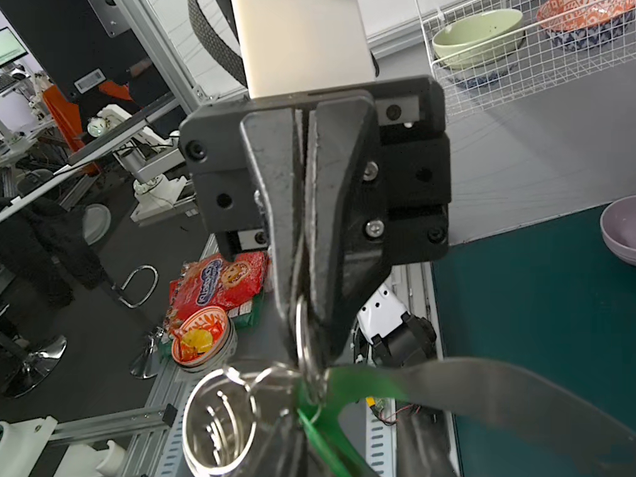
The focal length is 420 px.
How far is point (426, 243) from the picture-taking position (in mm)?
171

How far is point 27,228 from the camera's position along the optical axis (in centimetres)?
189.4

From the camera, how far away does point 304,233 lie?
0.403 ft

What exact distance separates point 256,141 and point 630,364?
64.5 centimetres

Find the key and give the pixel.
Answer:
(345,457)

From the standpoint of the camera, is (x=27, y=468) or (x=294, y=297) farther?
(x=27, y=468)

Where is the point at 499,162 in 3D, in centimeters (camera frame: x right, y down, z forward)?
(34.3, -13.5, 76.8)

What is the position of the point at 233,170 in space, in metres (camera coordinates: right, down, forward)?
(-0.032, -0.025, 0.164)

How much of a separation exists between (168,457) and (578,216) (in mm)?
841

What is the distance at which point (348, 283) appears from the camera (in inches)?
6.02

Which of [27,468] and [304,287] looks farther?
[27,468]

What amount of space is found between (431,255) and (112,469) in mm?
844

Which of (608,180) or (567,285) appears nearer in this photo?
(567,285)

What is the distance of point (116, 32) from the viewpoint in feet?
2.526

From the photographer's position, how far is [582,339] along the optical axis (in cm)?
61.6

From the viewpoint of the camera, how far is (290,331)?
110mm

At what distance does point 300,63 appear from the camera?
0.530 ft
